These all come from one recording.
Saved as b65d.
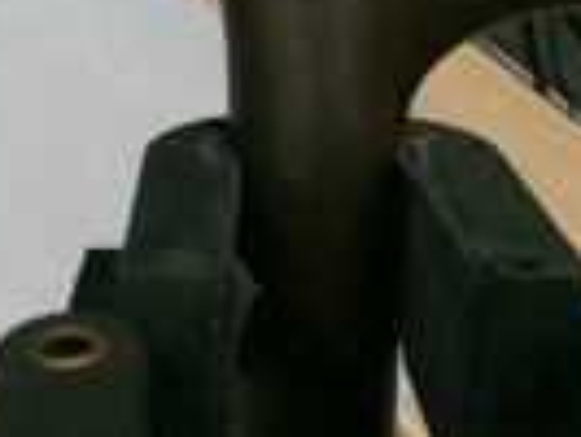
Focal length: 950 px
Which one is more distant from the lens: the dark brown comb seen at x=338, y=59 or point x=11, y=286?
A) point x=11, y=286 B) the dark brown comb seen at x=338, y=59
A) point x=11, y=286
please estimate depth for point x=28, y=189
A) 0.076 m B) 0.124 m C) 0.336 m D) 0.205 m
C) 0.336 m
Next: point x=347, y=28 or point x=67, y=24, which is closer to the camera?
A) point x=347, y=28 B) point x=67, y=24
A) point x=347, y=28
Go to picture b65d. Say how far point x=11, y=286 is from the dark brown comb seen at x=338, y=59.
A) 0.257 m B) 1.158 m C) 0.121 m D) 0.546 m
A) 0.257 m
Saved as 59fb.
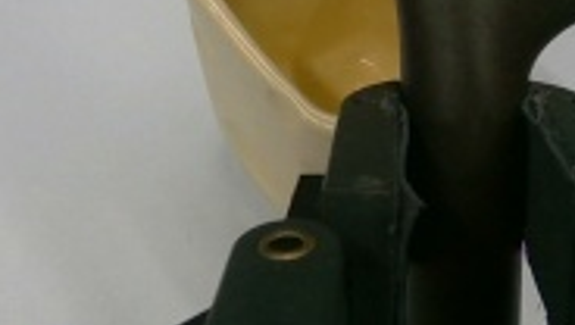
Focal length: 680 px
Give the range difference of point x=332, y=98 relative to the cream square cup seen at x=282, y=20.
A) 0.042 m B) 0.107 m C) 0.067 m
A) 0.042 m
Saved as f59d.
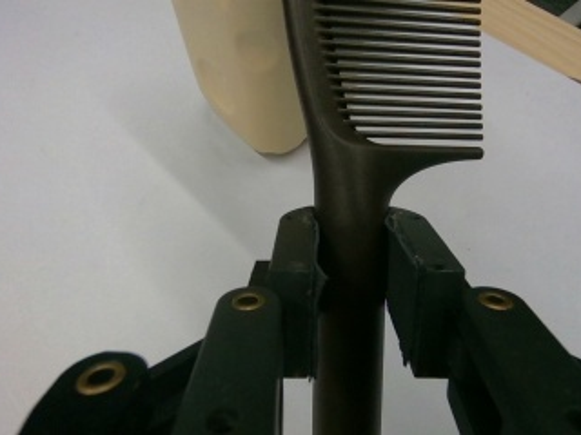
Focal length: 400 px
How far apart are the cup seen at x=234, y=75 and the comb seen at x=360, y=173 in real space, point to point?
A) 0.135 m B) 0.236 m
A) 0.135 m
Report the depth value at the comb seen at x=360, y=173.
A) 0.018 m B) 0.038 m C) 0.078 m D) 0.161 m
C) 0.078 m
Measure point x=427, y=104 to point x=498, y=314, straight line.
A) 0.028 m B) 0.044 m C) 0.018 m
B) 0.044 m
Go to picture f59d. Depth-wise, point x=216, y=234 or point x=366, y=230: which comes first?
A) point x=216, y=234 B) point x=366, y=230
B) point x=366, y=230
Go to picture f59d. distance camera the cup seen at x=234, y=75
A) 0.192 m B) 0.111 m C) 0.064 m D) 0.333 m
A) 0.192 m
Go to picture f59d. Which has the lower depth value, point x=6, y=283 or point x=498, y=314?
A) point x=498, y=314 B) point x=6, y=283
A) point x=498, y=314
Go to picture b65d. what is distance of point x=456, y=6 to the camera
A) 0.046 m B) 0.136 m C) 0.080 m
C) 0.080 m
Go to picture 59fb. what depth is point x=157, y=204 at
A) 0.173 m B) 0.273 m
B) 0.273 m
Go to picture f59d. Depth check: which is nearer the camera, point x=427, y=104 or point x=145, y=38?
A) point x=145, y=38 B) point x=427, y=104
B) point x=427, y=104
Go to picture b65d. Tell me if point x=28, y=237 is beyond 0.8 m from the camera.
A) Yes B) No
B) No
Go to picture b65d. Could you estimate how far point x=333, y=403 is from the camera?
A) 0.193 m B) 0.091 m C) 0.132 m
B) 0.091 m
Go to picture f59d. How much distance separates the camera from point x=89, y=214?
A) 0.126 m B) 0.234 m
B) 0.234 m
